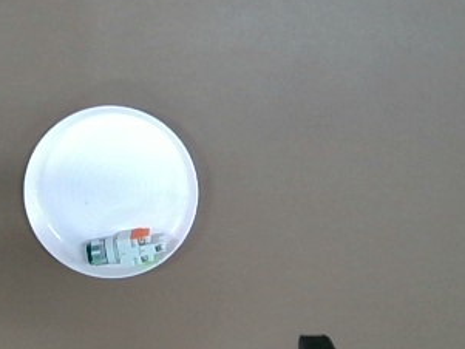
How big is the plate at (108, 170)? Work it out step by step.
Actual span ≈ 18.6 cm
Edges: (23, 191), (198, 191)
Span in the image = 198 − 23 = 175 px
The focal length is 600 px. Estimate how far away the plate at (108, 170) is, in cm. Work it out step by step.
Depth = focal length × actual span / span in the image = 600 × 18.6 / 175 = 63.8 cm
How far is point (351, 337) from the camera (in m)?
0.658
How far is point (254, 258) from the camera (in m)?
0.654
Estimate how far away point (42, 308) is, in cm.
66.1
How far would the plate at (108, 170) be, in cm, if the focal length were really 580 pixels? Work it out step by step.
Depth = focal length × actual span / span in the image = 580 × 18.6 / 175 = 61.6 cm
